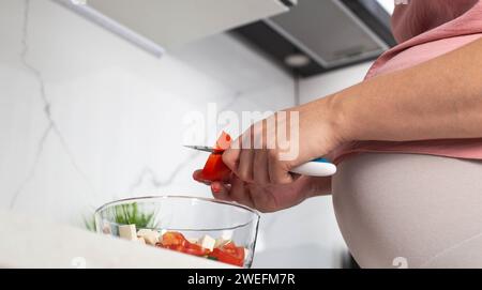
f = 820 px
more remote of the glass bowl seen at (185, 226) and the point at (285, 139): the glass bowl seen at (185, 226)
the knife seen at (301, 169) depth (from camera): 1002 millimeters
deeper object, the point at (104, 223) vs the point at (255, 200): the point at (255, 200)
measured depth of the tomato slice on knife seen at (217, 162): 1124 millimeters
